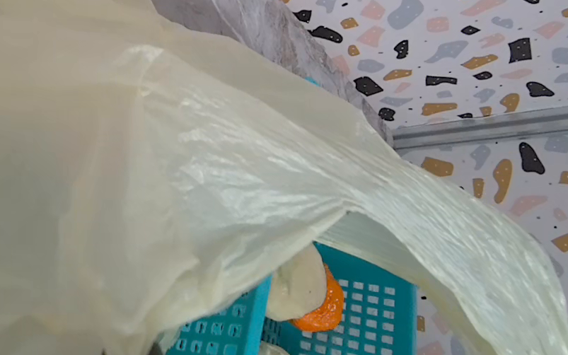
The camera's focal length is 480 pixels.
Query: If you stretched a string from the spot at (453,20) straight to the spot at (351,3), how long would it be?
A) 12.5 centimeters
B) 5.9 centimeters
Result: A
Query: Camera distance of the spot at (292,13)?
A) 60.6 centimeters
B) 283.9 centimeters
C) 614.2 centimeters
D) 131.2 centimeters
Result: A
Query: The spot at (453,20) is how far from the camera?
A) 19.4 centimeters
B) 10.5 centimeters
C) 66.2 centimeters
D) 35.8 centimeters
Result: C
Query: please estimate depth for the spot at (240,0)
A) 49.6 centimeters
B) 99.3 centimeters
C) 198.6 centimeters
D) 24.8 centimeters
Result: A
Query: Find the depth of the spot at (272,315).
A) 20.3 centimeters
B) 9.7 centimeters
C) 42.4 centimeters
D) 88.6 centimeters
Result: C
